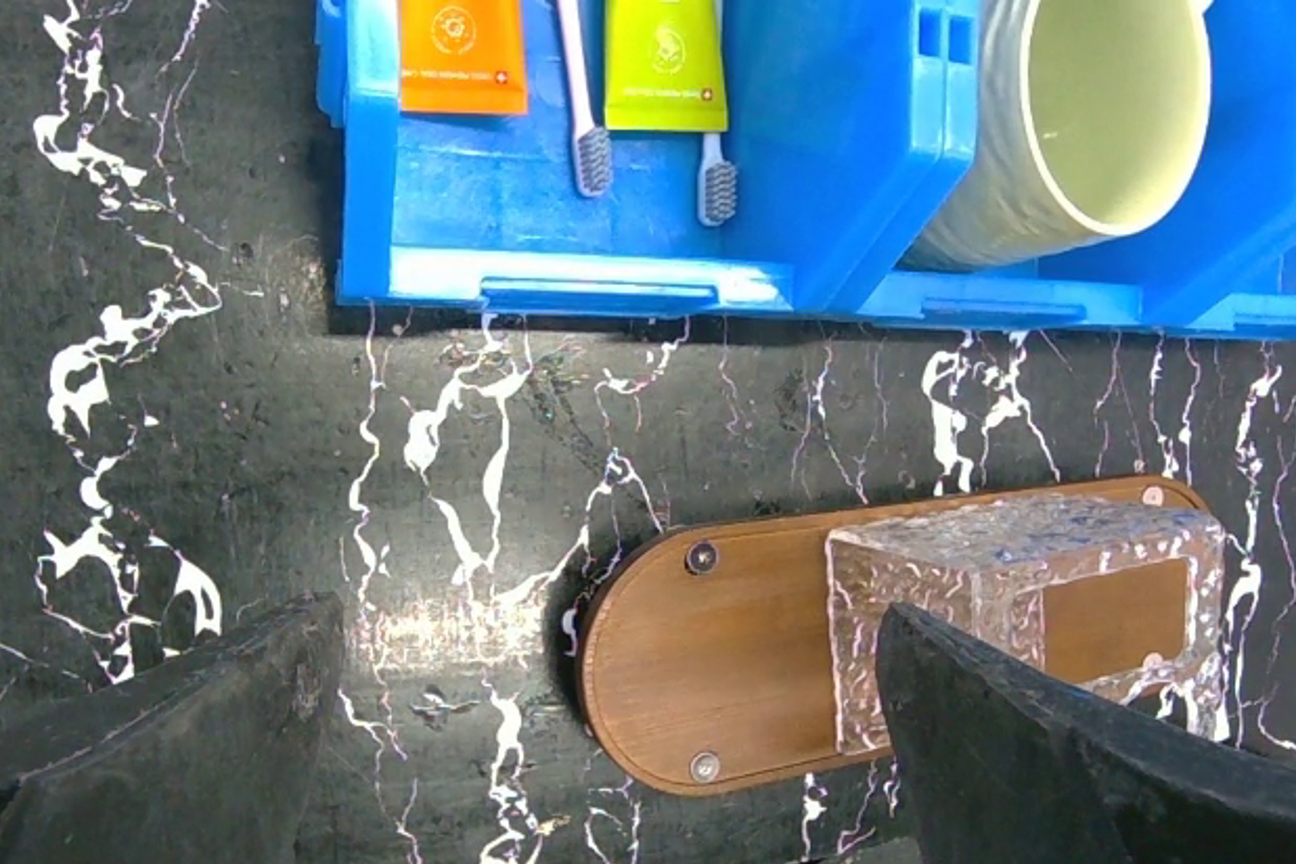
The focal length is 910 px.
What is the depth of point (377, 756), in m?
0.319
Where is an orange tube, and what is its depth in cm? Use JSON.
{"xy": [467, 72], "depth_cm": 28.7}
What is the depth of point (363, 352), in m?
0.303
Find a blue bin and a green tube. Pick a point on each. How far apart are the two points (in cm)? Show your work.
Blue bin: pixel (874, 157), depth ≈ 24.8 cm
Green tube: pixel (664, 47), depth ≈ 30.7 cm
Difference in the image plane ≈ 8.2 cm
Depth difference = 30.7 - 24.8 = 5.9 cm
Distance = √(difference in the image plane² + depth difference²) = √(8.2² + 5.9²) = 10.1 cm
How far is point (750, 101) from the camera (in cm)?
31.0
